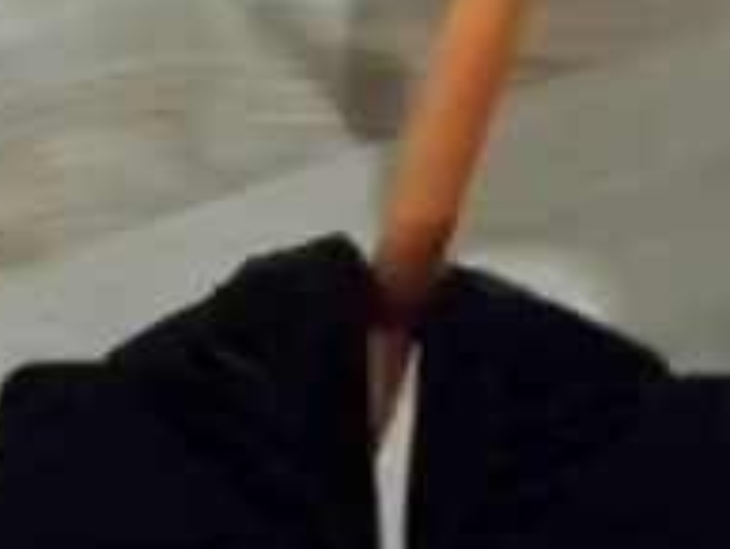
- depth to the spot at (641, 138) (centimetres): 28.5
- straight-line distance the spot at (217, 141) to the spot at (538, 274) (centimetres): 7.5
- the spot at (236, 92) z distance from camera (centimetres): 29.2
- the spot at (217, 141) depth value (centimetres): 29.7
- the spot at (153, 73) depth estimate (centimetres): 29.3
- depth reading for the spot at (538, 274) (centimetres): 29.9
